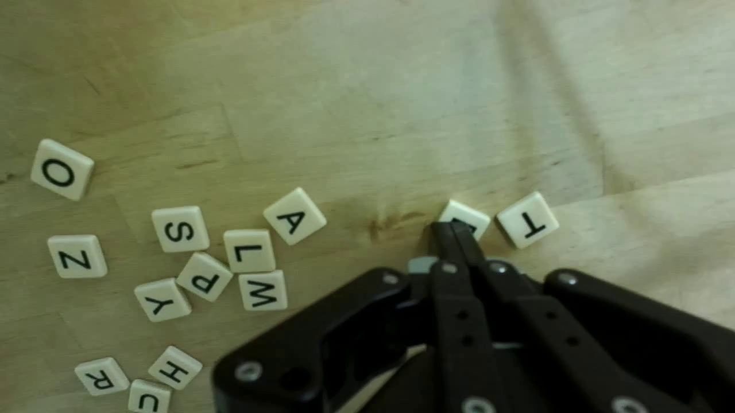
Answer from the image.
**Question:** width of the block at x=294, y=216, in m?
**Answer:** 0.02

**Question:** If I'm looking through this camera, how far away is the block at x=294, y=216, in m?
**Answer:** 0.17

